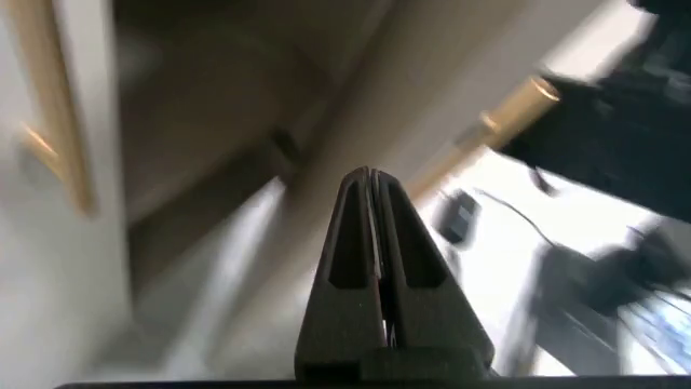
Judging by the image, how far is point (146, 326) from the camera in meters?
0.621

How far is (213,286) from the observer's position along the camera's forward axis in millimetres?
708

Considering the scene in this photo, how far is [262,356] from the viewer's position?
0.679 m
